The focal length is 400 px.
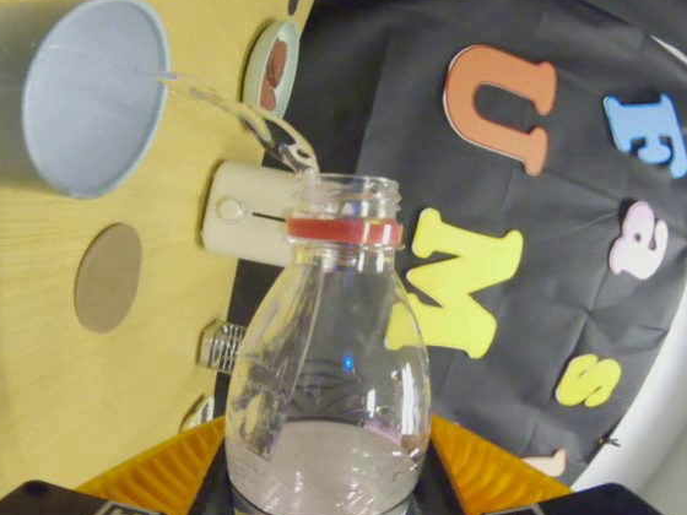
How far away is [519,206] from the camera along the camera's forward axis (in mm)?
896

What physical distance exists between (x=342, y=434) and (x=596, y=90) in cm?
119.6

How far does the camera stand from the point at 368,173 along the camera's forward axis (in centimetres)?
83.5

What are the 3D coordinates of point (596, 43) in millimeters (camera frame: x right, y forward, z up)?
(721, 804, 689)

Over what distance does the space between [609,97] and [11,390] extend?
4.410ft

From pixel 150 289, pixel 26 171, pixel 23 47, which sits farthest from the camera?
pixel 150 289

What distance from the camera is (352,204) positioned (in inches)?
3.89

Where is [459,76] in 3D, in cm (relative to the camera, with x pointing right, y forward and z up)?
(27.1, 81.7, 47.8)

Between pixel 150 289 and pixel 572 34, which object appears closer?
pixel 150 289

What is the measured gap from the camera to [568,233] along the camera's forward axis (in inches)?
36.54

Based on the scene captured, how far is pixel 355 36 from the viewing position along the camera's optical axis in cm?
77.3

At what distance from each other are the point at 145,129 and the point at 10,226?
117 millimetres

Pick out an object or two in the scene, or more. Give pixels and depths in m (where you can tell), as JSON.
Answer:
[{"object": "cup", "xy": [32, 93]}, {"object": "bottle", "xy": [326, 395], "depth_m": 0.094}]

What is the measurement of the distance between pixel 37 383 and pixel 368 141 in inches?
30.31

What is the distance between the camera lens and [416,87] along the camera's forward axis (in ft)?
2.663

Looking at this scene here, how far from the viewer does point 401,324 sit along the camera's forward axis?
0.343 feet

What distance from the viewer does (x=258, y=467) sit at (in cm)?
9.4
